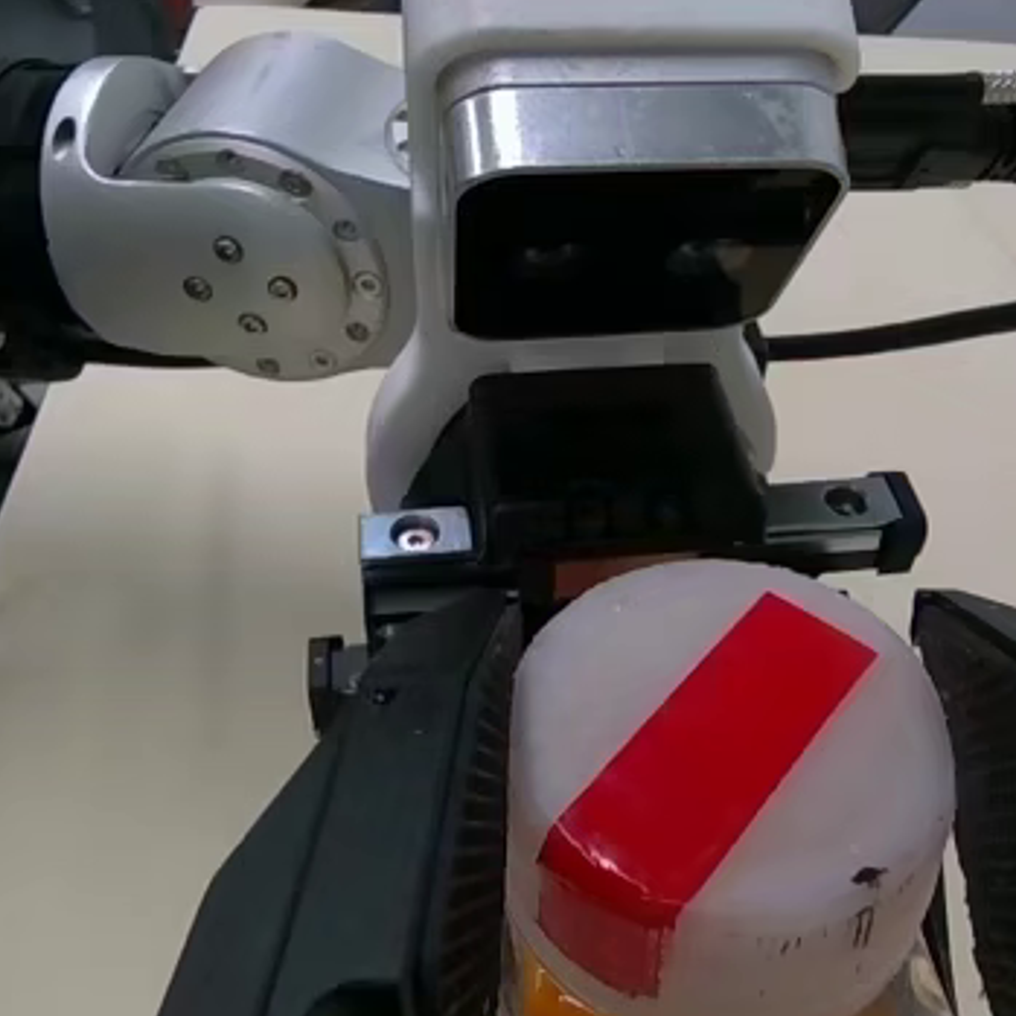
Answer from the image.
Q1. Length of the red strip label in cm?
A1. roughly 3.4 cm

Q2. What width must the gripper clear to close on the red strip label in cm?
A2. roughly 1.1 cm

